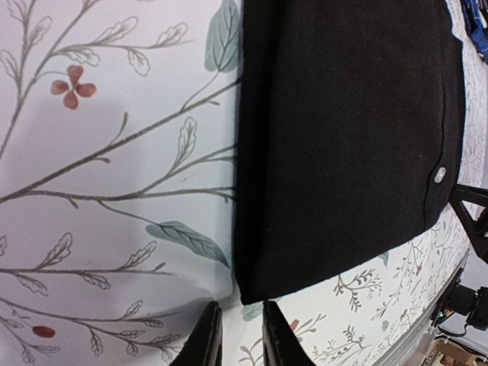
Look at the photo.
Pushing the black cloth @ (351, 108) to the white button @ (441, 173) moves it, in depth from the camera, farther
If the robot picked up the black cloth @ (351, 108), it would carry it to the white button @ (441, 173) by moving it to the right in the frame.
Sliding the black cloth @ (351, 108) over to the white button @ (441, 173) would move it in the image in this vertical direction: down.
